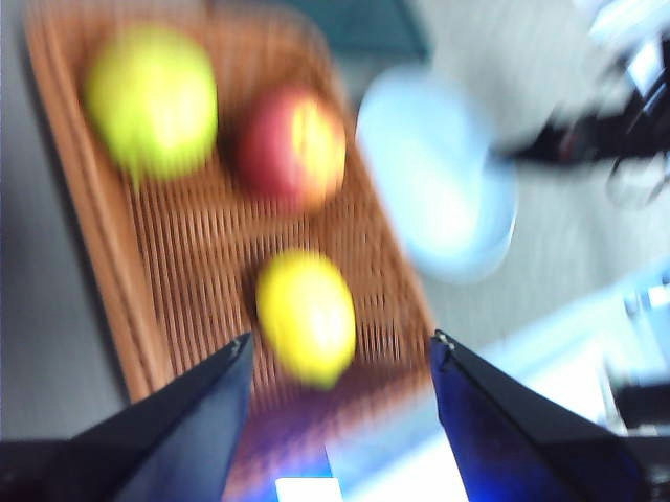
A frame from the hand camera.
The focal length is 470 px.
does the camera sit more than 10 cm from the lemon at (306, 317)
yes
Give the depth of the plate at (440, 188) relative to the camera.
48.4 cm
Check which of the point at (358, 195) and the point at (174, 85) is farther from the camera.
the point at (358, 195)
